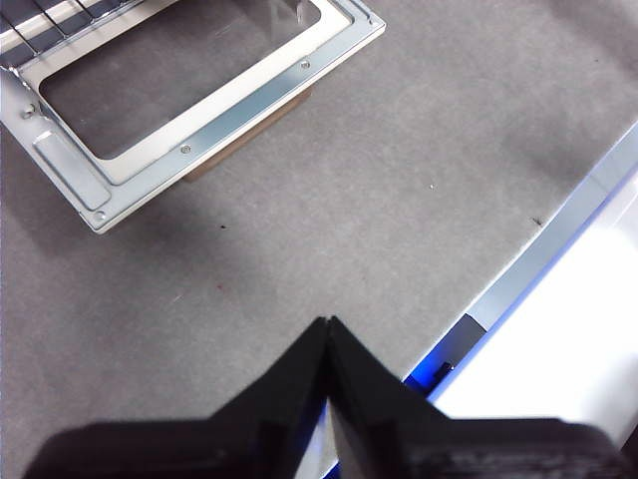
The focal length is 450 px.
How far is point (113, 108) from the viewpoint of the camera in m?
0.39

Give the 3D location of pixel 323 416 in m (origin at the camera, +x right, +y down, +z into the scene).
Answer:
(-0.001, 0.046, 0.117)

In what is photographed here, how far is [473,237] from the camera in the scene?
39.4 cm

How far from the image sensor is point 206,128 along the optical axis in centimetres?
34.4

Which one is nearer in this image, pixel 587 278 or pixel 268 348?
pixel 268 348

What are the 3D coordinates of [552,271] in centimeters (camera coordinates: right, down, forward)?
(19.5, 2.8, 39.3)

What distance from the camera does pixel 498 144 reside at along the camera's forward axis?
0.43 meters

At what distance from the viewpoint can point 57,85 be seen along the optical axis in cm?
38.8

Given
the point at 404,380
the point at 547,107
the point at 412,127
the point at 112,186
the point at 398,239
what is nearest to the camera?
the point at 112,186

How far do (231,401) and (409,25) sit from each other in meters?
0.46

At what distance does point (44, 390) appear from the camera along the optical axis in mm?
315

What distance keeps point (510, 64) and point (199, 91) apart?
12.07 inches

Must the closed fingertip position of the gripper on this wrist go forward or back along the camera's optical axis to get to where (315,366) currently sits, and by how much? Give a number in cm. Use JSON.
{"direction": "back", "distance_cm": 2.3}

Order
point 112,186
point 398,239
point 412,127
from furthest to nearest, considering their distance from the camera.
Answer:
point 412,127 → point 398,239 → point 112,186

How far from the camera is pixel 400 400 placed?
8.4cm

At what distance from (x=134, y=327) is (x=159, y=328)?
1.8cm

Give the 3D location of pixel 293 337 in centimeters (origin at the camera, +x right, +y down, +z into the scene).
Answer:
(-2.5, 7.5, 34.8)

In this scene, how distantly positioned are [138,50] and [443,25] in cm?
29.6

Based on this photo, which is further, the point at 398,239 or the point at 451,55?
the point at 451,55

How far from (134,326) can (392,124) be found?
278 millimetres

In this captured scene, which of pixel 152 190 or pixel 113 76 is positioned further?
pixel 113 76

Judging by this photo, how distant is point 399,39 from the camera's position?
1.477ft

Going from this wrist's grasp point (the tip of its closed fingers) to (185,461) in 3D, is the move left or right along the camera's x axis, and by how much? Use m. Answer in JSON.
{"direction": "left", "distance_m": 0.017}

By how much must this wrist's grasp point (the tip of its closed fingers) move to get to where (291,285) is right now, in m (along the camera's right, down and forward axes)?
(-0.029, 0.007, 0.237)

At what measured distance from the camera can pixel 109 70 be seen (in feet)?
1.31

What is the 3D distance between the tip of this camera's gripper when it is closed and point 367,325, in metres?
0.24

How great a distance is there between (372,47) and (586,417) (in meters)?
0.38
